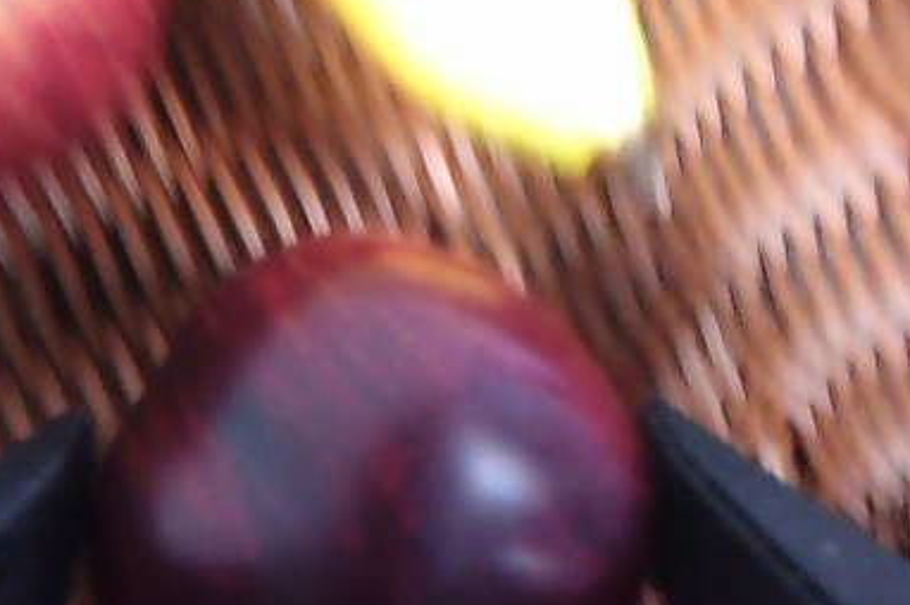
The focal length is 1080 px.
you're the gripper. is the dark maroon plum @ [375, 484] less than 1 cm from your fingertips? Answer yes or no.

no

